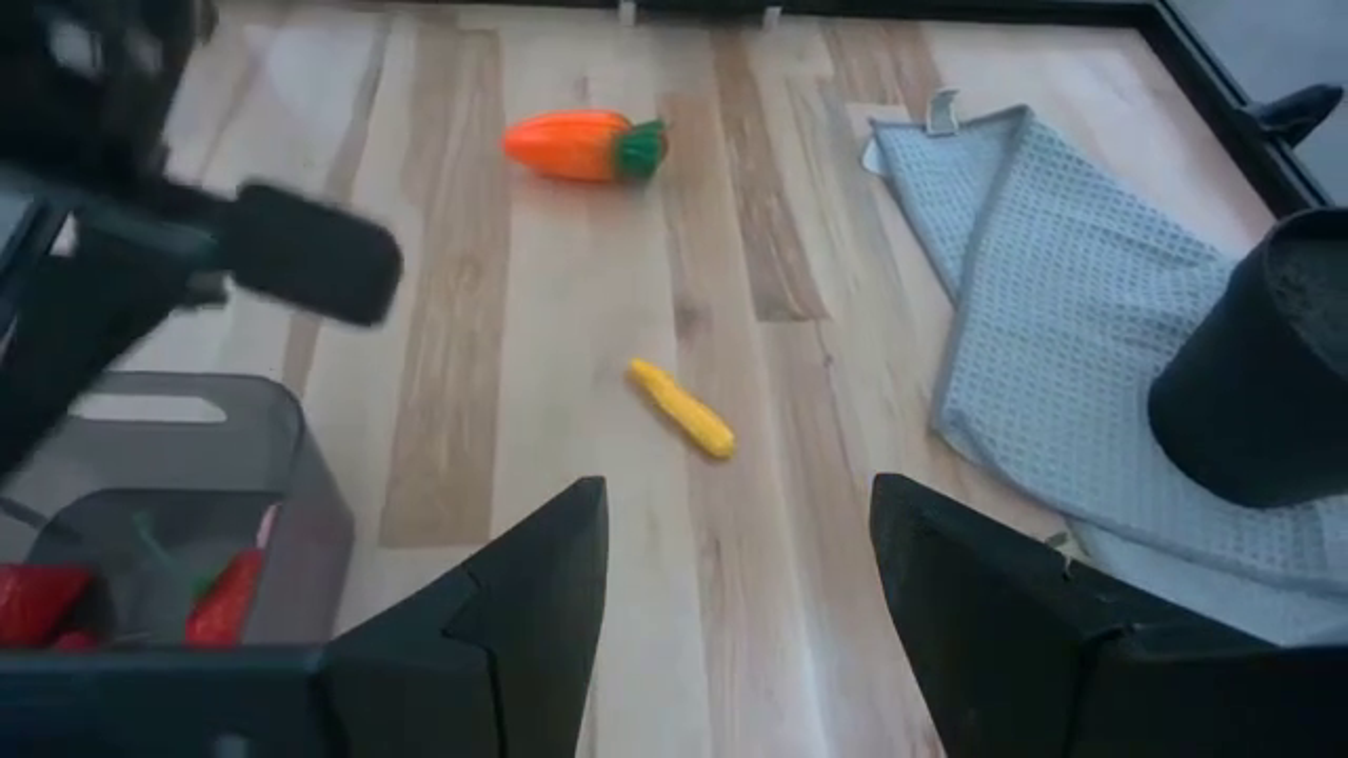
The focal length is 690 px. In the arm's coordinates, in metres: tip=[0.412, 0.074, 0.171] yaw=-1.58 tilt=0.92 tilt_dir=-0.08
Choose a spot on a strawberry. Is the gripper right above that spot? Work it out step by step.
Strawberry: pixel (38, 588)
Going straight down, the gripper lands at: (656, 683)
Gap right in the picture ≈ -0.220 m
Gap up in the picture ≈ 0.023 m
Picture right, in the arm's axes = (cos(yaw), sin(yaw)) = (cos(-1.58), sin(-1.58)) = (-0.009, -1.000)
Picture up, in the arm's axes = (-sin(yaw), cos(yaw)) = (1.000, -0.009)
Move = gap right × picture right + gap up × picture up = -0.220 × (-0.009, -1.000) + 0.023 × (1.000, -0.009) = (0.025, 0.220) m
New position = tip + move = (0.412, 0.074) + (0.025, 0.220) = (0.437, 0.294) m
Length of the move = √(0.025² + 0.220²) = 0.221 m
Lined up (within 0.02 m)? 0.221 ≥ 0.02, so no
